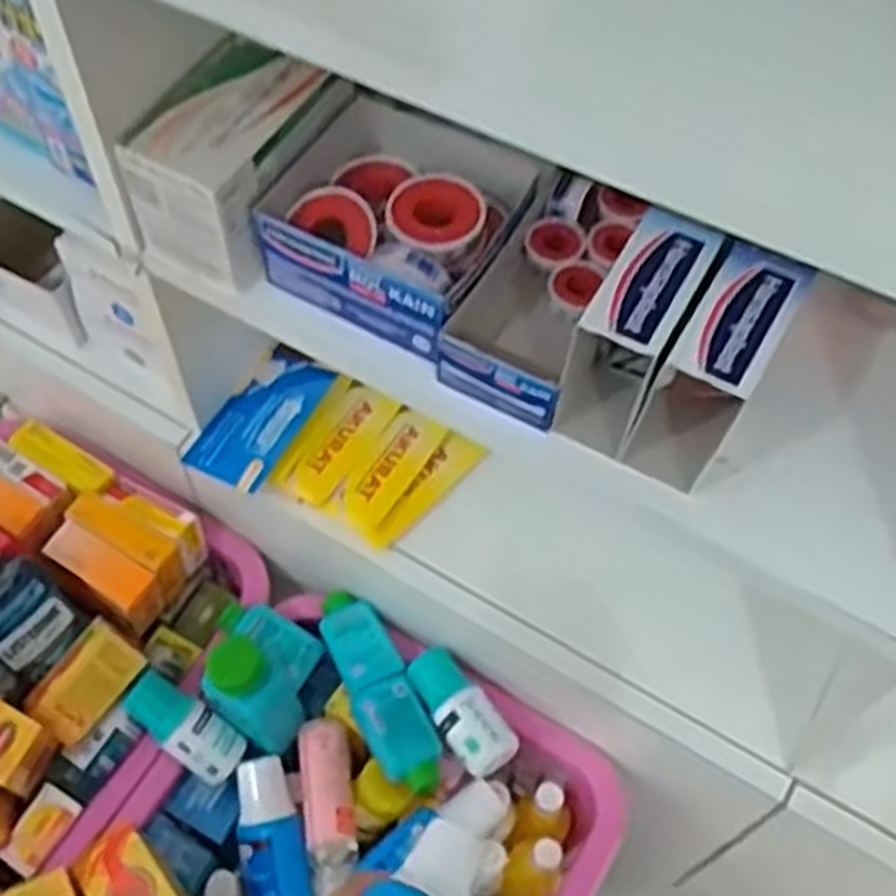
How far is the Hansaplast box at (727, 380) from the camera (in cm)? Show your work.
Edge pixels: (779, 254), (651, 478)
Physical span ≈ 12.6 cm
Apparent span = √((779 − 651)² + (478 − 254)²) = 258 px
Focal length ≈ 1060 px
Depth = focal length × physical span ÷ apparent span = 1060 × 12.6 ÷ 258 = 51.8 cm
